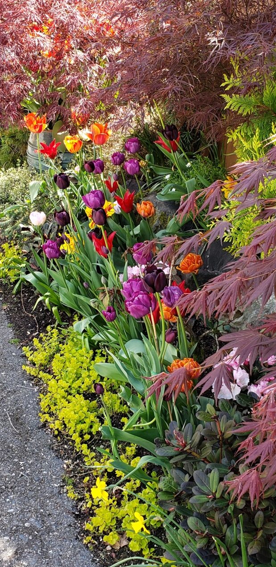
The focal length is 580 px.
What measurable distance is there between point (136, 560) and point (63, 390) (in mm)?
883

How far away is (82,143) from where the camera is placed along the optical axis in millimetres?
3396

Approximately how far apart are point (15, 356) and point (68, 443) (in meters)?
0.76

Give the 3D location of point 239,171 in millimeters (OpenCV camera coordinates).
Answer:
(259, -285, 1483)

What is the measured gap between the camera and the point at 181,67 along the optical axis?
2.82 meters

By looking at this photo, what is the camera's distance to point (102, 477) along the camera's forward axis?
228 cm

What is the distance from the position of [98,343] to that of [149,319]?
0.71m

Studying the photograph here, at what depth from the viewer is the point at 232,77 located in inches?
101

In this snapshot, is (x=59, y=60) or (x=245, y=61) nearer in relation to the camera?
(x=245, y=61)

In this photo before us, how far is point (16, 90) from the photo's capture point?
3.97 m

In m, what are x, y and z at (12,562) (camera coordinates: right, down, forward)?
(-0.43, 0.96, 2.03)

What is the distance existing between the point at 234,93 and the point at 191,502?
1873 millimetres

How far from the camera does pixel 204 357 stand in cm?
254

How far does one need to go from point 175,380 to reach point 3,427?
124cm

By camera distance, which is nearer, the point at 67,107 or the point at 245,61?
the point at 245,61

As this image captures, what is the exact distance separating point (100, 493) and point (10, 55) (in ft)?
9.61

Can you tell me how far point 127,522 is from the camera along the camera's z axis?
203 cm

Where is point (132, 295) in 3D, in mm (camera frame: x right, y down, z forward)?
(-19, 43, 2044)

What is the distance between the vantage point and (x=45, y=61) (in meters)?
4.03

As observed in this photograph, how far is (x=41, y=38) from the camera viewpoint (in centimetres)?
392

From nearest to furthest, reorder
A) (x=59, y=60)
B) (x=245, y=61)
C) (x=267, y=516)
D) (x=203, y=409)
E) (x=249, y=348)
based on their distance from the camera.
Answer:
(x=249, y=348), (x=267, y=516), (x=203, y=409), (x=245, y=61), (x=59, y=60)

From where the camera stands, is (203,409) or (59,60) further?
(59,60)

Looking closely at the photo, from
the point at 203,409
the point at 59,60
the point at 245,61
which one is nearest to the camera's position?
the point at 203,409
